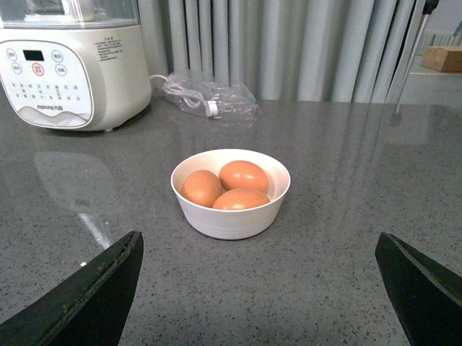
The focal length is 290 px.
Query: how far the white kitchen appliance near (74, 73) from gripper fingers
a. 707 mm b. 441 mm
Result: b.
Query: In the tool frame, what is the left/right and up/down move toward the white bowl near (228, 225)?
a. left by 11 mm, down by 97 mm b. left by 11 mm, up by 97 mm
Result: a.
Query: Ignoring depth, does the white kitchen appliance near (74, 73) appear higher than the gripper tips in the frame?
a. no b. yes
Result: b.
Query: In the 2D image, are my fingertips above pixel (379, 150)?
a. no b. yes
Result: a.
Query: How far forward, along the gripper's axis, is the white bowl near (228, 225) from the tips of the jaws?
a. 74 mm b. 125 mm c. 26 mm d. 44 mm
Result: b.
